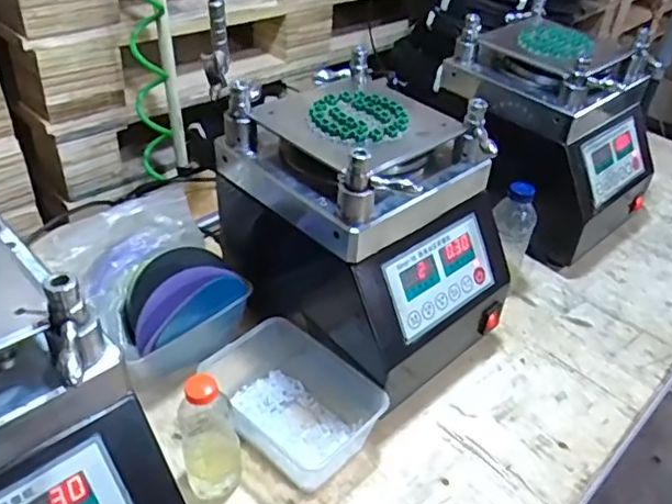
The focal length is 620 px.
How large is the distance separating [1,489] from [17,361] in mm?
79

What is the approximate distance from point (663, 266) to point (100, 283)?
2.585 feet

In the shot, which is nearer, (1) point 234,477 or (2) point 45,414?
(2) point 45,414

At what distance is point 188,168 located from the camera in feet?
3.420

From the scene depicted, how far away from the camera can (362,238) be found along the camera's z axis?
1.874 feet

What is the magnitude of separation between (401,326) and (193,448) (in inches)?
8.93

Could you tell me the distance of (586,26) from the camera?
197.4 centimetres

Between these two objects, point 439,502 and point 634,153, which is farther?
point 634,153

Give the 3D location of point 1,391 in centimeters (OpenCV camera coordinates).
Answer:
(-21.1, 8.8, 40.3)

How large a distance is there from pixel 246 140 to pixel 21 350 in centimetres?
31.7

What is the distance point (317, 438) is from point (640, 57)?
0.660m

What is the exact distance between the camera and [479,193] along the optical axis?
2.263 ft

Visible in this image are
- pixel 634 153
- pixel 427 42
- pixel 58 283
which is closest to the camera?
pixel 58 283

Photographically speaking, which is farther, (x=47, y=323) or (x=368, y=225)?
(x=368, y=225)

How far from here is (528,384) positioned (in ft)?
2.404

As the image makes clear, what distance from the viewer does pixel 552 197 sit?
0.839 m

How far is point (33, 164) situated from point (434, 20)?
2.495 ft

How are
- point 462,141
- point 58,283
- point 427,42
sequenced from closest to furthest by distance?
point 58,283, point 462,141, point 427,42

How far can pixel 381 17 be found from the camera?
1.366 meters

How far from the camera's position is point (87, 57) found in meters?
0.914

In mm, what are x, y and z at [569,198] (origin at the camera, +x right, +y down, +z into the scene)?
(317, -73, 825)

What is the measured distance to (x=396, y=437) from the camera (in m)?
0.665

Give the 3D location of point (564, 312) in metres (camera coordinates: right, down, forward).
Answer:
(0.312, 0.082, 0.828)
